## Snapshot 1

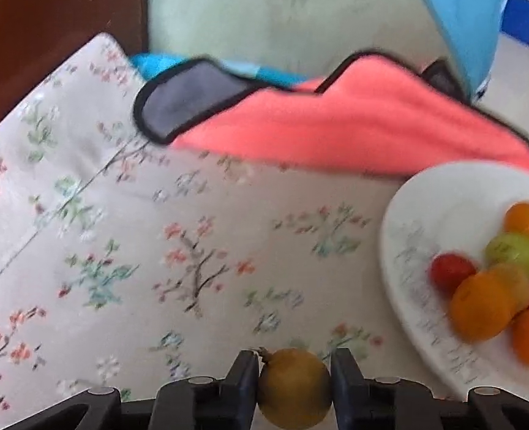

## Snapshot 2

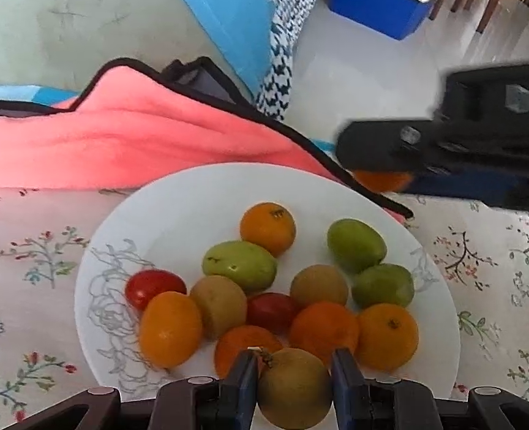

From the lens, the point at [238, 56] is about thirty-five centimetres away.
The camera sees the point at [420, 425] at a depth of eight centimetres.
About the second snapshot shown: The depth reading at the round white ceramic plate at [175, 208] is twenty-seven centimetres.
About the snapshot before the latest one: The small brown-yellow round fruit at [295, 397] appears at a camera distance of twelve centimetres.
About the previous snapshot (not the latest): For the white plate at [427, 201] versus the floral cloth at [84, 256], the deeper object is the white plate.
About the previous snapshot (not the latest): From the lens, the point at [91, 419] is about eight centimetres away.
